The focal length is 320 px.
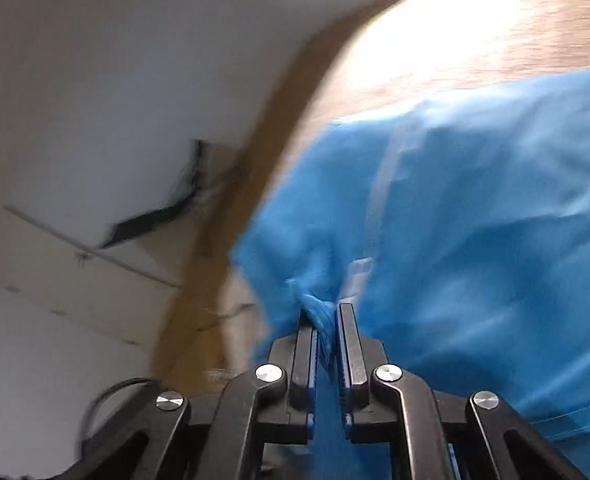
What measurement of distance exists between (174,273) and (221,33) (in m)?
2.030

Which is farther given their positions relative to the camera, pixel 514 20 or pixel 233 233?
pixel 233 233

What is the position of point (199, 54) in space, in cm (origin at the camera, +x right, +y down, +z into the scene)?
(-75.7, -139.2, 202.4)

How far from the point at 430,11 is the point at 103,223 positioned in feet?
8.590

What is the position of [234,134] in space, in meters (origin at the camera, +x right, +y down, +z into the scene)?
(-0.493, -0.840, 2.411)

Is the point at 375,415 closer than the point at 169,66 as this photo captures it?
Yes

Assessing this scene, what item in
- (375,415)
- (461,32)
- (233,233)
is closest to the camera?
(375,415)

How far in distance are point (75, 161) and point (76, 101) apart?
0.468 m

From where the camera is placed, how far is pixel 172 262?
261.1cm

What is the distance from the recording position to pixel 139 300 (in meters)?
2.610

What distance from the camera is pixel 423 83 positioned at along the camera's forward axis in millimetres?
276

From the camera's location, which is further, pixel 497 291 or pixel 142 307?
pixel 142 307

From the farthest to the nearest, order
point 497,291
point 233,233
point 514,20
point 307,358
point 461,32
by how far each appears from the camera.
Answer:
point 233,233
point 461,32
point 514,20
point 497,291
point 307,358

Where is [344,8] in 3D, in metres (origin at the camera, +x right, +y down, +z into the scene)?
(0.326, -1.657, 1.797)

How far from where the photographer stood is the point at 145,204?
2.326m

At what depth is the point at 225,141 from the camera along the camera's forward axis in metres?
2.401

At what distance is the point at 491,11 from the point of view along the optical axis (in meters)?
0.195

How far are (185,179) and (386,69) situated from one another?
7.442 ft

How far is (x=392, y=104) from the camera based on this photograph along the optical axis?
321mm

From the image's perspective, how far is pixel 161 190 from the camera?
2.340 m

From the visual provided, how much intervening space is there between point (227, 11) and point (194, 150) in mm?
1143

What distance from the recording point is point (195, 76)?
209.0cm

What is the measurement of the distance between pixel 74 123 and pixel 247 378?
8.605 feet
